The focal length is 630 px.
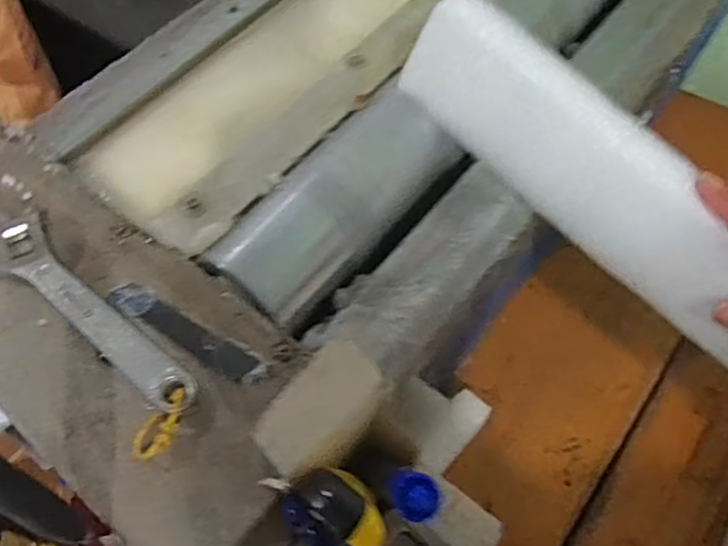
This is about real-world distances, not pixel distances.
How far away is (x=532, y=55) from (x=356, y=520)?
278 millimetres

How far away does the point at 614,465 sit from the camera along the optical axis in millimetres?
630

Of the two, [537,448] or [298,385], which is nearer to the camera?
[298,385]

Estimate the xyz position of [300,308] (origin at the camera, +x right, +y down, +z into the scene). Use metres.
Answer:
(-0.040, 0.022, 0.381)

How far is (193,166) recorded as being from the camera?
47.9 centimetres

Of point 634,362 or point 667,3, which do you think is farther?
point 634,362

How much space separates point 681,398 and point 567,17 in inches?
14.63

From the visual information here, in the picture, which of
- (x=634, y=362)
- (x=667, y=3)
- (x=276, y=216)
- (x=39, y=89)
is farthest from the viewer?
(x=39, y=89)

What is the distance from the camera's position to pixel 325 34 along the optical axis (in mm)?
563

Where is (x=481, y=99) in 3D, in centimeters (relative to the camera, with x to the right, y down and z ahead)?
(7.0, -10.8, 40.5)

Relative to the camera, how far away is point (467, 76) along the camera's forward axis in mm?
400

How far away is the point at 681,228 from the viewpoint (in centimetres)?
38.5

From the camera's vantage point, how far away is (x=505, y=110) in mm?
402

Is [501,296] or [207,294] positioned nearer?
[207,294]

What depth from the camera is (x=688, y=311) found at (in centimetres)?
41.8

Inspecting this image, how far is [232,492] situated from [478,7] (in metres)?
0.306

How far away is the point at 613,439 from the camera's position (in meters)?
0.639

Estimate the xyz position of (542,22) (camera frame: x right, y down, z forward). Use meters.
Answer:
(0.134, -0.194, 0.515)

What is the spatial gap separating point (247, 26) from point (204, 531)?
1.412 ft

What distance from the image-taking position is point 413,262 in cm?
43.1

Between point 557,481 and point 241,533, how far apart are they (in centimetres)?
39.8

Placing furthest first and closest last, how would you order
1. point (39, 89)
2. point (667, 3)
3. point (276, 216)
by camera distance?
point (39, 89)
point (667, 3)
point (276, 216)

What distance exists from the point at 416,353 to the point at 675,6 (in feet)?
1.312
